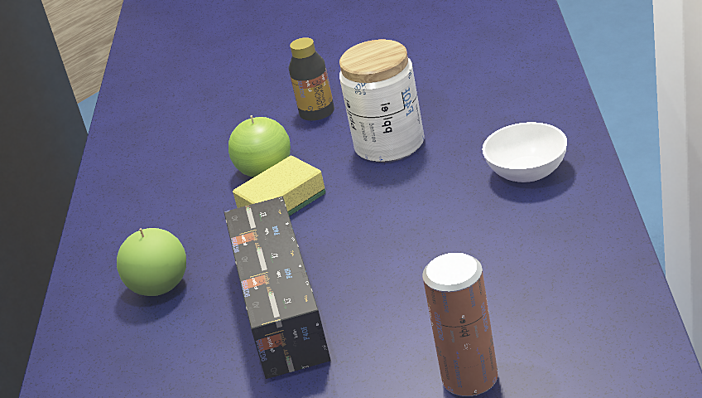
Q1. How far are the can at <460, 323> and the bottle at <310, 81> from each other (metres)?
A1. 0.57 meters

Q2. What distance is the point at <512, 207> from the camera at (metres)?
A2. 1.40 meters

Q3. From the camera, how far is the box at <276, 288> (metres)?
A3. 1.25 meters

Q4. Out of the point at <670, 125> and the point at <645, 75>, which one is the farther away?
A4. The point at <645, 75>

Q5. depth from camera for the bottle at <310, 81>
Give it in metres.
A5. 1.60 meters

